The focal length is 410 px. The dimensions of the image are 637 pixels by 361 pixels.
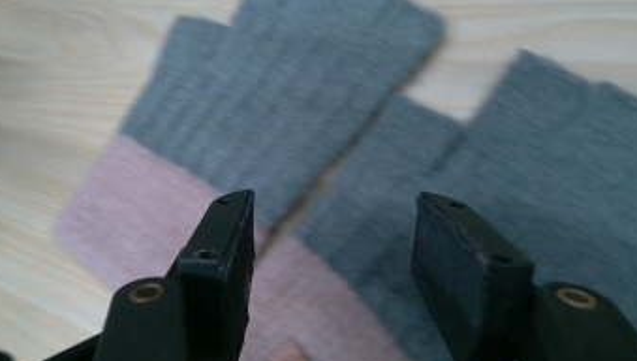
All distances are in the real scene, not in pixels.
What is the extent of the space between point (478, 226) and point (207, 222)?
5.4 centimetres

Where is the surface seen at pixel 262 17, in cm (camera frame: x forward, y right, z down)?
(17.6, -2.5, -7.0)

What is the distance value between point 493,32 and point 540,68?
0.025 meters

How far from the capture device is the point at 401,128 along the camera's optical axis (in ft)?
0.467

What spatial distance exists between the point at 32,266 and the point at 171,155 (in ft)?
0.311

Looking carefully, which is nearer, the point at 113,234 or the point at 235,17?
the point at 113,234

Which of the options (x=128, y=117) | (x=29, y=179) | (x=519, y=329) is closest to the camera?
(x=519, y=329)

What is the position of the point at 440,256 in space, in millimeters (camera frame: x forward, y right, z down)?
(85, 25, 16)

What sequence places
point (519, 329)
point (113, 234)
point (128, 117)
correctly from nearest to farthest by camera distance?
point (519, 329) → point (113, 234) → point (128, 117)

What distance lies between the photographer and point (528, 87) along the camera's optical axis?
136mm

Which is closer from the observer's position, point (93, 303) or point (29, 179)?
point (93, 303)

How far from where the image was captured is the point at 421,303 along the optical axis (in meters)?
0.120

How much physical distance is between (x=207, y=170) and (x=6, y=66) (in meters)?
0.181

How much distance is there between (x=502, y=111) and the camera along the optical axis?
0.444ft

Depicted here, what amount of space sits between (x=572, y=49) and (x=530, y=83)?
0.074 feet

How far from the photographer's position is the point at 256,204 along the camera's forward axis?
0.473ft

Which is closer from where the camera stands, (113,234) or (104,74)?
(113,234)

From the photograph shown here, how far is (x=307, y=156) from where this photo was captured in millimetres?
146

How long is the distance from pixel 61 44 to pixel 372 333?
231 mm

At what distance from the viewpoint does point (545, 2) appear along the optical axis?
0.151 m

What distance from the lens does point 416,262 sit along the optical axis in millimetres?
107

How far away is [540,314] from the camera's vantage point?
6.2 centimetres

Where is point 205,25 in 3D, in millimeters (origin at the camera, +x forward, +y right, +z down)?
(184, -51, -70)
